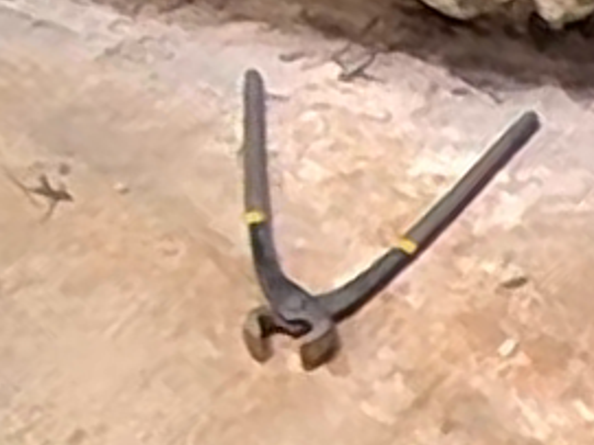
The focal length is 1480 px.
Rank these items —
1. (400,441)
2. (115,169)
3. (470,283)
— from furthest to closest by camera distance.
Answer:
(115,169) → (470,283) → (400,441)

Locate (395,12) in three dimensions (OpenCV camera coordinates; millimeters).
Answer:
(55, -119, 834)

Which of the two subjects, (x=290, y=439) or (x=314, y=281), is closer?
(x=290, y=439)

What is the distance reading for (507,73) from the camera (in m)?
0.832

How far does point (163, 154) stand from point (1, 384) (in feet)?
0.548

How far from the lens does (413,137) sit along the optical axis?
80.6 cm

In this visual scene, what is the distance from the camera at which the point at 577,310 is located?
708 mm

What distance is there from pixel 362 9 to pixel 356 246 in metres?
0.165

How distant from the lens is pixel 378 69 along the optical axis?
33.23 inches

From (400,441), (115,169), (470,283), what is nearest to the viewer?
(400,441)

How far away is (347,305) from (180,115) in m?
0.187

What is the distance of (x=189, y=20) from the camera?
34.88 inches

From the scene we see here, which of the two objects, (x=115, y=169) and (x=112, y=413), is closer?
(x=112, y=413)

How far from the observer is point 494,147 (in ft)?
2.548

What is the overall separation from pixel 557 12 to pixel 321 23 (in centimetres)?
15.3

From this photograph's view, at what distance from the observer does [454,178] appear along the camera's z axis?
0.786 m

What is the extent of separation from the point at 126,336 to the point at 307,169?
14.1 centimetres

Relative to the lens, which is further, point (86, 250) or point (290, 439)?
point (86, 250)

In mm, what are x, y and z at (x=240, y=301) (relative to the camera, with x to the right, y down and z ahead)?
(-27, 38, 720)

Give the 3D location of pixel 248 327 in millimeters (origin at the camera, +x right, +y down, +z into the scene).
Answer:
(-22, 49, 700)

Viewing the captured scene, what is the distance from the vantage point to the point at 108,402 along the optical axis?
2.246 feet

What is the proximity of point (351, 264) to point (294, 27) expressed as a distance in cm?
19.1

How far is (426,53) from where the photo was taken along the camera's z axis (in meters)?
0.842
